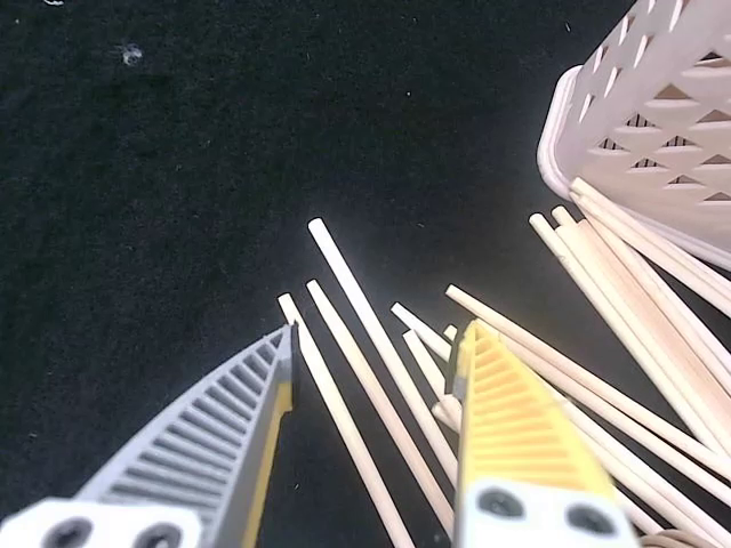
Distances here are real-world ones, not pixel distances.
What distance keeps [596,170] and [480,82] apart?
0.065m

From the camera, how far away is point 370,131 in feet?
0.696

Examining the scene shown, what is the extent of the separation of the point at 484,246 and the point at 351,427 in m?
0.087

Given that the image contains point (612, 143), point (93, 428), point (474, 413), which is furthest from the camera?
point (612, 143)

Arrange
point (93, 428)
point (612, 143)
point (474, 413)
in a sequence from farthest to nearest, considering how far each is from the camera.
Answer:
1. point (612, 143)
2. point (93, 428)
3. point (474, 413)

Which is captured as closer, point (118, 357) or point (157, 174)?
point (118, 357)

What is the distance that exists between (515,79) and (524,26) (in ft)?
0.102

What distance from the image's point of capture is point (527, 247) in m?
0.209

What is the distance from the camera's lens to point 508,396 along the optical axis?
0.104m

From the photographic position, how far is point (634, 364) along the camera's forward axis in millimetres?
201

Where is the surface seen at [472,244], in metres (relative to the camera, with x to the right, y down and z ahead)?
(0.048, -0.009, 0.205)

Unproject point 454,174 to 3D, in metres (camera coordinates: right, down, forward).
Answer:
(0.042, -0.038, 0.213)

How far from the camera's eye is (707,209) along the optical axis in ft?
0.632

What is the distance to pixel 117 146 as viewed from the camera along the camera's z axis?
0.191 metres

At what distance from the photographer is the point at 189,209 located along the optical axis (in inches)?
7.44

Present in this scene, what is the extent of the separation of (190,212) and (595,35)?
0.208m

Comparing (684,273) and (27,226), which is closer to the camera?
(27,226)

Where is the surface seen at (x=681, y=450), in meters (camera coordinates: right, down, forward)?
(0.117, 0.065, 0.184)

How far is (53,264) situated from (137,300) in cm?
3.1

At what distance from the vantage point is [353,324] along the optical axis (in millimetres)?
187

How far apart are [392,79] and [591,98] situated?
0.260ft

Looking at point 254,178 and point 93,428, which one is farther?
point 254,178

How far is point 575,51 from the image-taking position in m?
0.245
